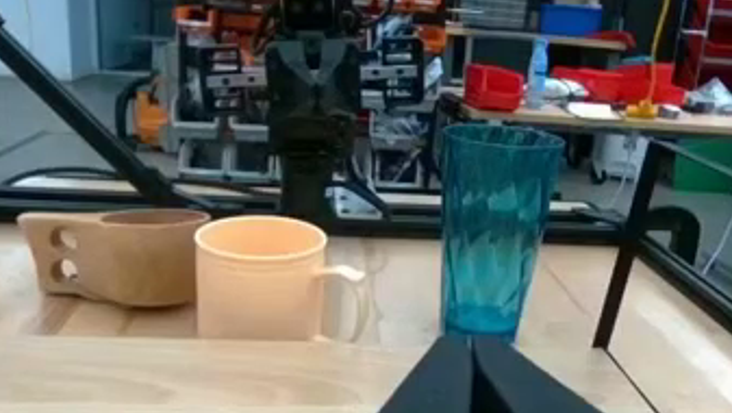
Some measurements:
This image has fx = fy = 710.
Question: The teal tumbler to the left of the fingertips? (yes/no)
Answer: no

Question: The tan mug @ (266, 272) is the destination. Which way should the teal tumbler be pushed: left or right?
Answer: left

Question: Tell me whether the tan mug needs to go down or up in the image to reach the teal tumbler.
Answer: up

